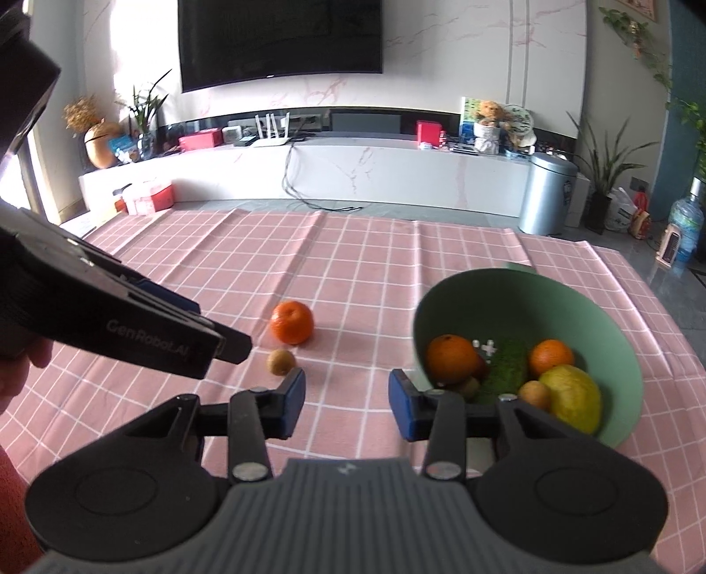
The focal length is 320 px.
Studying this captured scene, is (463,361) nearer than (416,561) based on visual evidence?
No

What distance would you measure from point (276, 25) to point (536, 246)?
5.568 feet

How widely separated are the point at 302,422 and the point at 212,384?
9.4 cm

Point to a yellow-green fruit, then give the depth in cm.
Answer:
(574, 393), 19.1 cm

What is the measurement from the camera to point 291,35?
130.2 cm

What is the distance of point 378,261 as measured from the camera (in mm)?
448

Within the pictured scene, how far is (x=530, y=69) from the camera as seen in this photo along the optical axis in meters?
1.29

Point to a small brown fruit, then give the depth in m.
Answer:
(281, 362), 0.278 m

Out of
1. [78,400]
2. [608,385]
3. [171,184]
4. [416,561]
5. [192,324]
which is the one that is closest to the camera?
[416,561]

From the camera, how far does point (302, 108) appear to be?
1.66 metres

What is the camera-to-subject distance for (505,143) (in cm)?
152.4

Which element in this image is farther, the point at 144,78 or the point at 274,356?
the point at 144,78

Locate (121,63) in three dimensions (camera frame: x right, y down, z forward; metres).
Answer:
(-1.587, -1.637, 1.440)

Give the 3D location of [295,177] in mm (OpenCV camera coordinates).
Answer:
(-278, -638, 1667)

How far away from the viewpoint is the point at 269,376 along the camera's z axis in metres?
0.29

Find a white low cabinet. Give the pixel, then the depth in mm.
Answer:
[353, 172], 1611 mm

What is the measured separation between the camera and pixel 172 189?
1757 mm

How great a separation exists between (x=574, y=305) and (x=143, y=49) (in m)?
2.54

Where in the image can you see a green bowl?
(508, 300)

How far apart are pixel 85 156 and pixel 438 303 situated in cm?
271.2

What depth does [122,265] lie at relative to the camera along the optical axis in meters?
0.16
